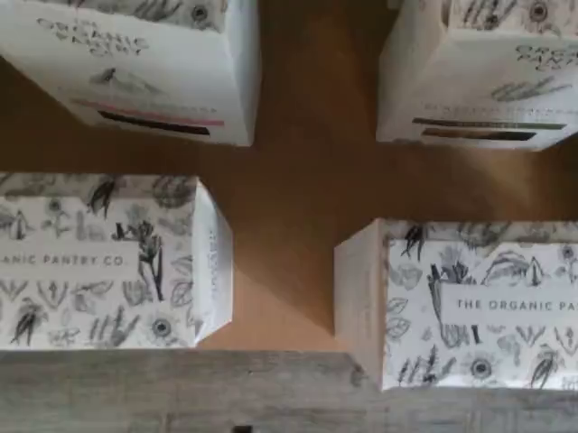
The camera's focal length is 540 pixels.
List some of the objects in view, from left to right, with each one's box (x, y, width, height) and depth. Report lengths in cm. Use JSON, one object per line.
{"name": "white patterned box", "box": [0, 173, 233, 177], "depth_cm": 19.8}
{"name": "white patterned box", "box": [0, 0, 261, 146], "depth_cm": 25.9}
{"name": "white patterned box", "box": [335, 219, 243, 171], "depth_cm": 19.9}
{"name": "white patterned box", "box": [377, 0, 201, 151], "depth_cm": 26.8}

